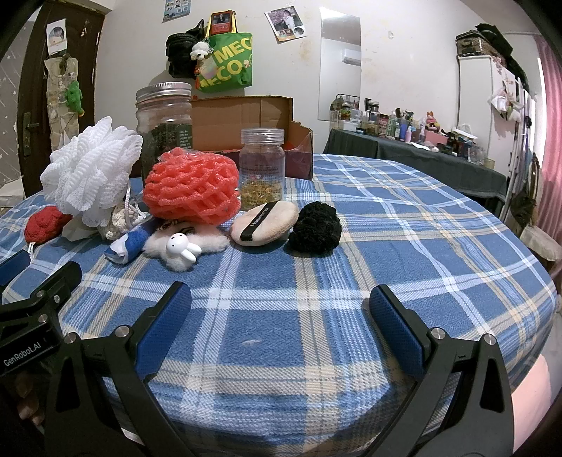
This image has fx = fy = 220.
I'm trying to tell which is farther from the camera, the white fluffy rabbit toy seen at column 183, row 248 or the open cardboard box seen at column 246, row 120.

The open cardboard box.

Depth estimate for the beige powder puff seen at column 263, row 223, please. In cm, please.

Roughly 15.3 cm.

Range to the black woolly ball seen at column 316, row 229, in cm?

Roughly 14.0 cm.

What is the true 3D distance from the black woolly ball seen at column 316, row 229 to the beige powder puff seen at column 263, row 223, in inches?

Roughly 1.5 in.

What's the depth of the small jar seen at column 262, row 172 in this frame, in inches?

Roughly 7.5 in.

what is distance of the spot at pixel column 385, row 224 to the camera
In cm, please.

Roughly 18.8 cm.

